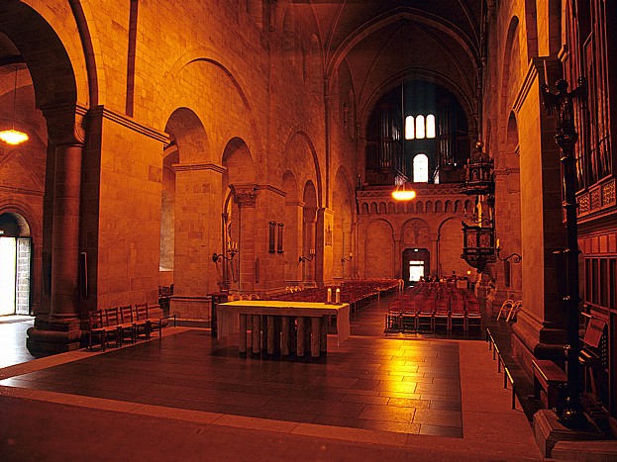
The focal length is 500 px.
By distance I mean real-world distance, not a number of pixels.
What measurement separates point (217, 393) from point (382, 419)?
1.87m

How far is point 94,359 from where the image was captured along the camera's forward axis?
23.4 ft

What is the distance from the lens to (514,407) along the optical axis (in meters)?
4.95

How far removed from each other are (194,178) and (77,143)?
433 centimetres

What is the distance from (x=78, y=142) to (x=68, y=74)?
1.11m

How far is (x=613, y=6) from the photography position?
422 centimetres

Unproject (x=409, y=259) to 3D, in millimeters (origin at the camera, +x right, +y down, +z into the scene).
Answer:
(6238, 1776, 30984)

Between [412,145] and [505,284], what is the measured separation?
20.6 metres

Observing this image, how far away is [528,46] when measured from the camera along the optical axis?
7615mm

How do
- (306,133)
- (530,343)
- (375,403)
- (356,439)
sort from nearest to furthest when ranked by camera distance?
1. (356,439)
2. (375,403)
3. (530,343)
4. (306,133)

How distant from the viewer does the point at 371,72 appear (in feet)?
97.3

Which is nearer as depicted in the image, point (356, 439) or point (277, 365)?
point (356, 439)

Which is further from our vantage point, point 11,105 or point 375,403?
point 11,105

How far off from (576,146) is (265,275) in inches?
441

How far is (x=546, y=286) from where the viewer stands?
6.26 meters

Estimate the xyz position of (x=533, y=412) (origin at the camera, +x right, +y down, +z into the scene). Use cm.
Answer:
(220, 177, 493)

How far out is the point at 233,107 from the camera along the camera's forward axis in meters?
13.8

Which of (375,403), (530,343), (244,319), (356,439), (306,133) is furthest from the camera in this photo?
(306,133)

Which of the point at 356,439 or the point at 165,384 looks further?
the point at 165,384

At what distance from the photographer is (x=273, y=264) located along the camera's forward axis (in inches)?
632

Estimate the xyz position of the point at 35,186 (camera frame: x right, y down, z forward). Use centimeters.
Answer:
(-787, -128, 1423)

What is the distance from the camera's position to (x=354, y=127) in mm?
30699

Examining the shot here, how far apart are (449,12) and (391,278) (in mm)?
15028
